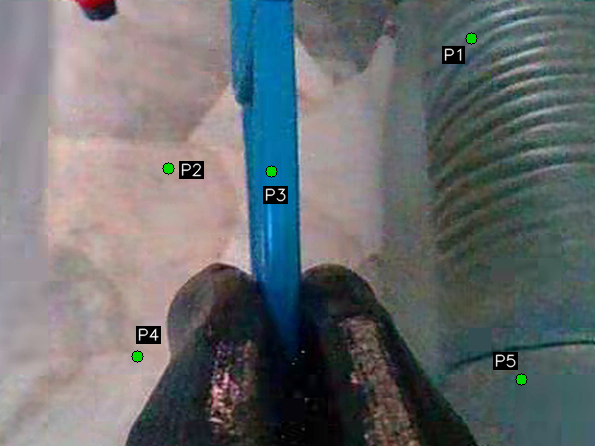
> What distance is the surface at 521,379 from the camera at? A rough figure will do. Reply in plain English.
The depth of the surface at 521,379 is 42 cm.
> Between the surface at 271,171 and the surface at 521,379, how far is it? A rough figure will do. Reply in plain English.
The actual distance between the surface at 521,379 and the surface at 271,171 is close to 39 cm.
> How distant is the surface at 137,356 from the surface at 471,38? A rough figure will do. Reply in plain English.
The Euclidean distance from the surface at 471,38 to the surface at 137,356 measures 49 cm.
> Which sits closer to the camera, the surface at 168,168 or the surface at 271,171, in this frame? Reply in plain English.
Checking the surface at 168,168 against the surface at 271,171, the one with less depth is the surface at 271,171.
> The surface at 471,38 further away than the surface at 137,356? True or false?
False
